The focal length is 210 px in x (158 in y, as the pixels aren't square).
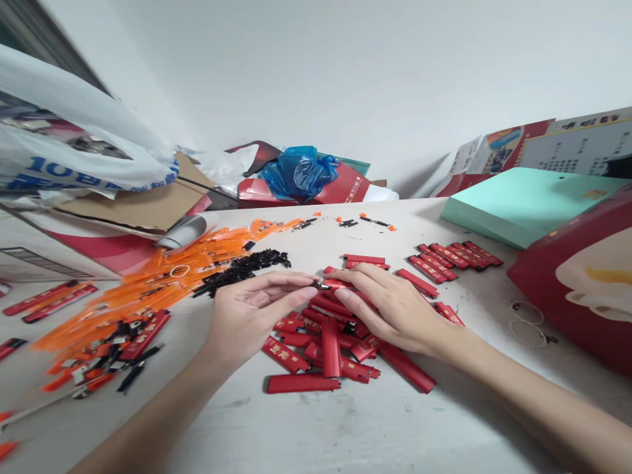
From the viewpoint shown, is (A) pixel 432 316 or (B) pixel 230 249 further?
(B) pixel 230 249

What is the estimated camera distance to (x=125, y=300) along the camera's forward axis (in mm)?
359

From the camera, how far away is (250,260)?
40.9 centimetres

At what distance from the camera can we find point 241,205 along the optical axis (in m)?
0.815

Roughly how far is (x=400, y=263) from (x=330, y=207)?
0.924ft

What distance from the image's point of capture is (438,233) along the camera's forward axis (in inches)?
16.94

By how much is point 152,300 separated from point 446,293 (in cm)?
45.4

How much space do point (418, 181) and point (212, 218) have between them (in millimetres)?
1139

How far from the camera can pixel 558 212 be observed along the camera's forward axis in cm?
33.4

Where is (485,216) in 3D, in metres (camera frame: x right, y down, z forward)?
(0.333, -0.053, 0.370)

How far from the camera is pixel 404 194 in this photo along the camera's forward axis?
1.265 m

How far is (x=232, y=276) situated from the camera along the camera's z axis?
14.75 inches

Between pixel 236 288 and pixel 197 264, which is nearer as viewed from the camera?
pixel 236 288

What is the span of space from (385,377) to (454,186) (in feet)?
3.178

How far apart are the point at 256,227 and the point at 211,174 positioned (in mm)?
402

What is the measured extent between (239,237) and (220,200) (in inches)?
18.07

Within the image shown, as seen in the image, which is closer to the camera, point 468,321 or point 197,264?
point 468,321

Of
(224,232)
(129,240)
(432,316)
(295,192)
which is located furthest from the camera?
(295,192)

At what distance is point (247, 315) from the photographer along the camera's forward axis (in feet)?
0.660

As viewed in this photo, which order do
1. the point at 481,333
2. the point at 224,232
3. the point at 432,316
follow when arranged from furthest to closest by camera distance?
the point at 224,232 > the point at 481,333 > the point at 432,316

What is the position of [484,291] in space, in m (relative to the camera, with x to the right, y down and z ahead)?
(0.272, 0.117, 0.305)

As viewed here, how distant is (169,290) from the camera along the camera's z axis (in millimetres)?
367

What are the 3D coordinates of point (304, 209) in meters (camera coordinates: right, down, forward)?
(-0.029, -0.098, 0.554)
